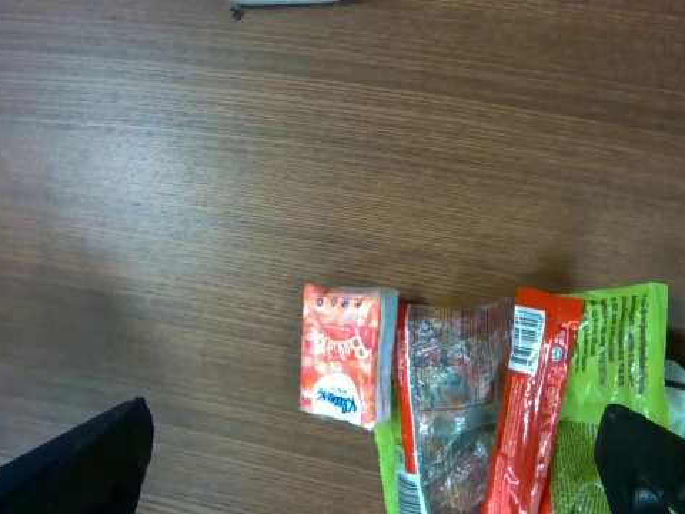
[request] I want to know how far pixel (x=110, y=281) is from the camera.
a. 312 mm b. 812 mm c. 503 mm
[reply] a. 312 mm
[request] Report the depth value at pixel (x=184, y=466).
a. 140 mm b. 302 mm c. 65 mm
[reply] b. 302 mm
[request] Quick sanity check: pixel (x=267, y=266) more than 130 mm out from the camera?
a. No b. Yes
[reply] b. Yes
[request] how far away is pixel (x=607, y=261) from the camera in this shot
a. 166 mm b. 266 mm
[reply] b. 266 mm
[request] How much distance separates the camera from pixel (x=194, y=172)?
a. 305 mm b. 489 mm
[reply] a. 305 mm
